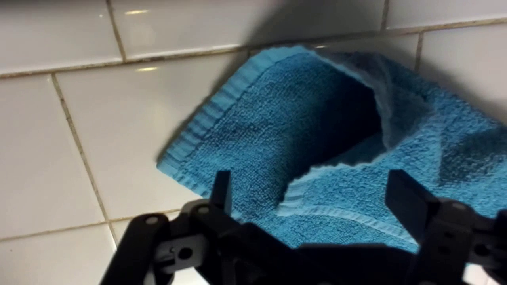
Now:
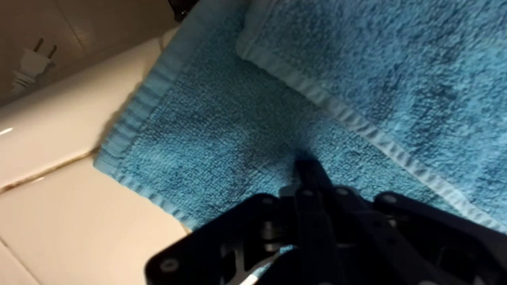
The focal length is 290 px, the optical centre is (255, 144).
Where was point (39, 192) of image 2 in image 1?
out of view
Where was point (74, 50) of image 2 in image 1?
out of view
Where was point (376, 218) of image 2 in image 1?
on the gripper
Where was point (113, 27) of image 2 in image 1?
out of view
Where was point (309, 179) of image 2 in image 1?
on the gripper
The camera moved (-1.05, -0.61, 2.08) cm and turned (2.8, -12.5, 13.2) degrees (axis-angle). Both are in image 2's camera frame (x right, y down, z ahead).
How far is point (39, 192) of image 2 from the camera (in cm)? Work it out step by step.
Same point in image 1: out of view, so can't triangulate
Depth: about 17.8 cm
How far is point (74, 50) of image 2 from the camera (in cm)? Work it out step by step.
Same point in image 1: out of view, so can't triangulate
Depth: about 104.6 cm
